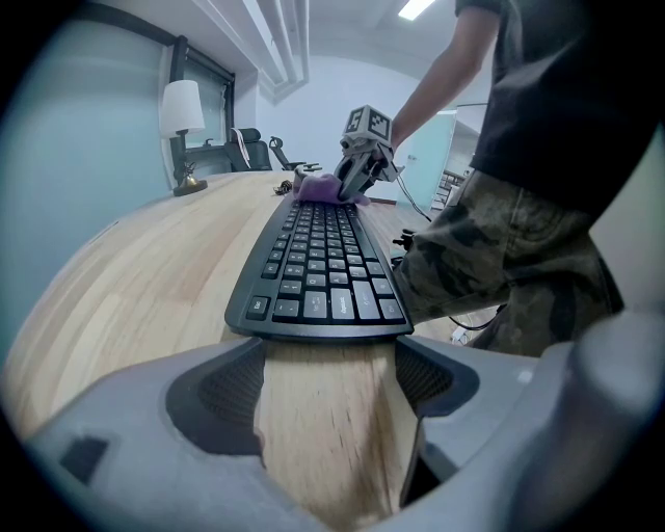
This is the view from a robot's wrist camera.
The point at (414, 175) is it farther from camera than the point at (258, 248)? Write 1 for yes and 0 for no.
1
Estimate depth: the keyboard seen at (321, 271). Round it.
0.11 m
Looking at this photo, what's the depth of the point at (296, 188)? Round it.
0.29 m
How far is the keyboard seen at (321, 271) to the point at (296, 188)? Round it.
0.24 m
the camera and the point at (292, 343) less than 0.2 m apart? Write 1 for yes and 0 for no.
1
